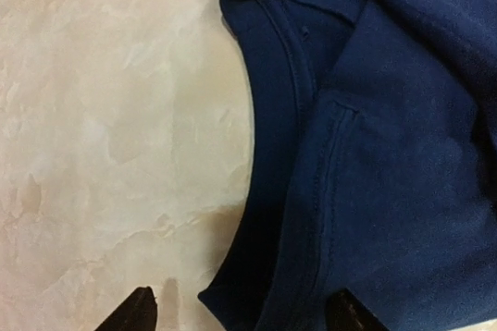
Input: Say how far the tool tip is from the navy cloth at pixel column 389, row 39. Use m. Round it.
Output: 0.12
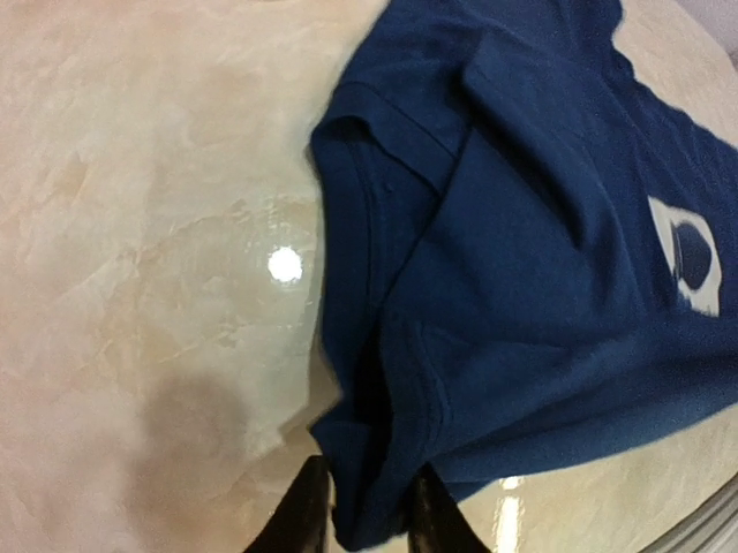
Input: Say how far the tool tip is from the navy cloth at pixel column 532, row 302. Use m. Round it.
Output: 0.12
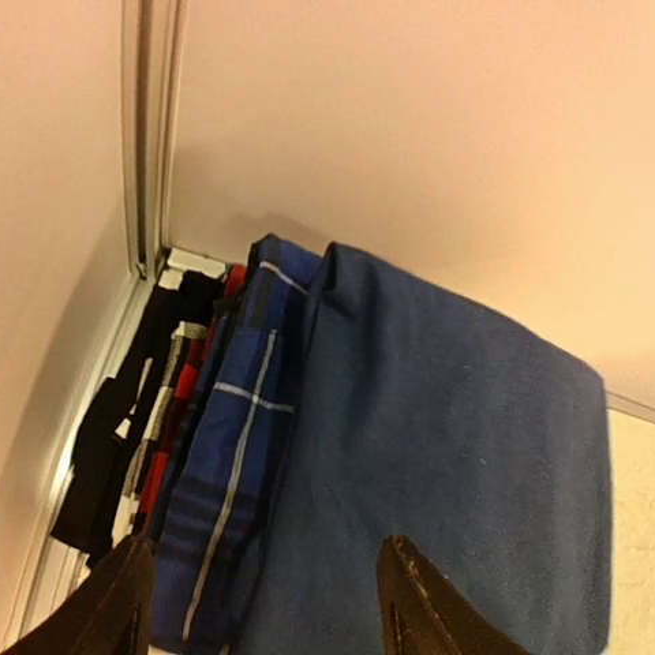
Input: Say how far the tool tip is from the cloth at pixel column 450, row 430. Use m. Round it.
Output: 0.14
